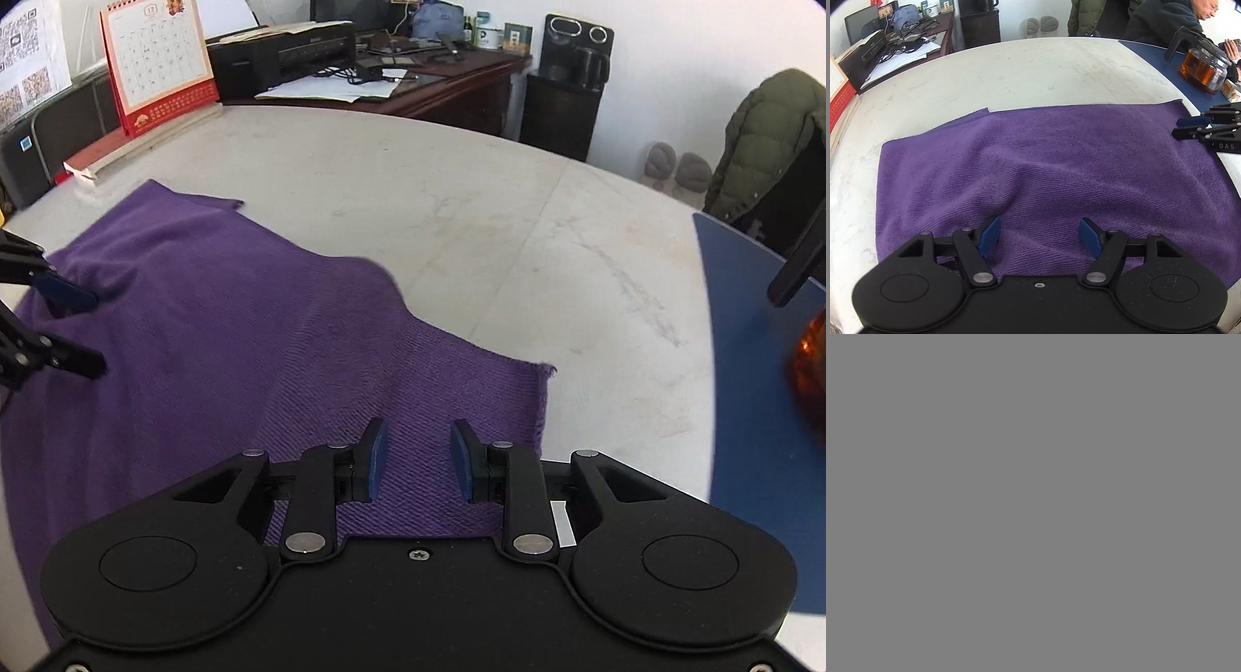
Depth of the spot at pixel <257, 195> from the viewer?
Answer:
321 mm
Who's closer to the camera, the towel located at <233, 352> or the red desk calendar located at <154, 62>?
Answer:
the towel
So how far away from us is the spot at pixel <518, 121> in this picture?
Answer:
1510 mm
